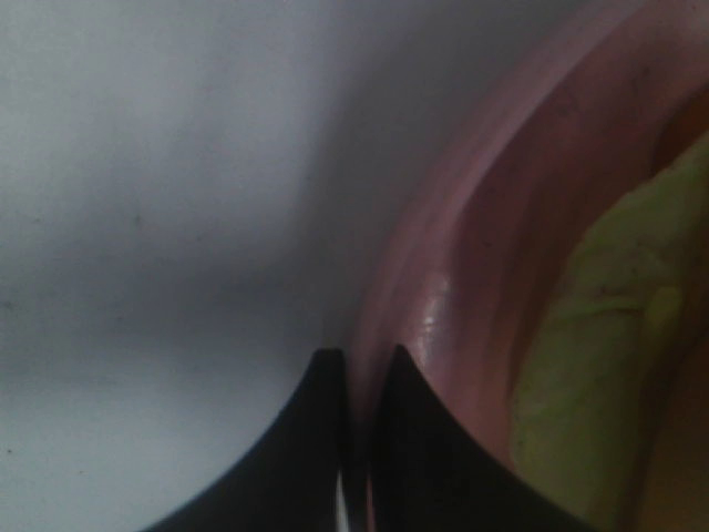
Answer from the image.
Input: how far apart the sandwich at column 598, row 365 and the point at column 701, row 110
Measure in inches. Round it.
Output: 2 inches
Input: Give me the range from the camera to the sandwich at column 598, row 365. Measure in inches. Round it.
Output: 4 inches
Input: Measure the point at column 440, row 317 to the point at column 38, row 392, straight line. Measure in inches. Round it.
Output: 3 inches
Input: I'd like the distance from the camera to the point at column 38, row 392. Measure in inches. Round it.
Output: 5 inches
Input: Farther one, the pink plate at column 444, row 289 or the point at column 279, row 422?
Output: the pink plate at column 444, row 289
